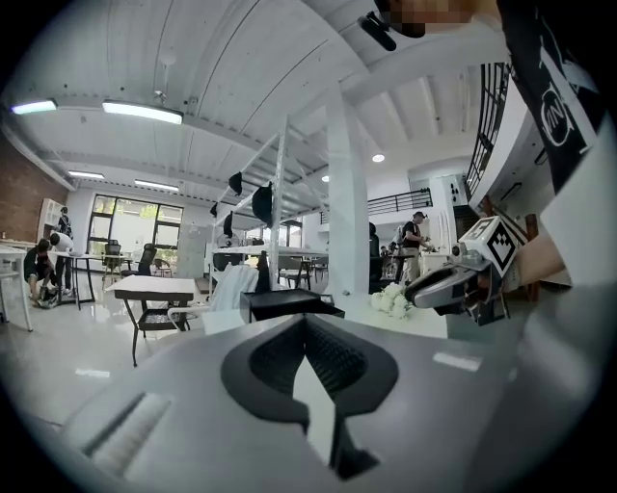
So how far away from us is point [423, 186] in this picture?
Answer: Point [423, 186] sits 503.4 centimeters from the camera.
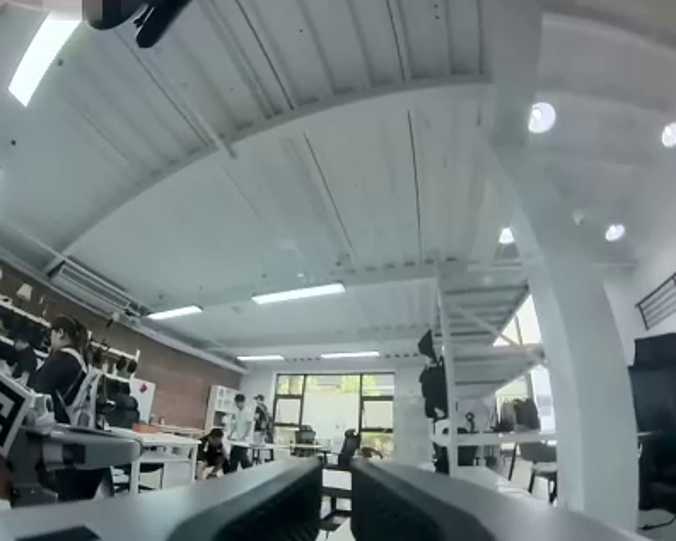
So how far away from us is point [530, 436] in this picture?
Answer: Point [530, 436] sits 79.8 centimeters from the camera.
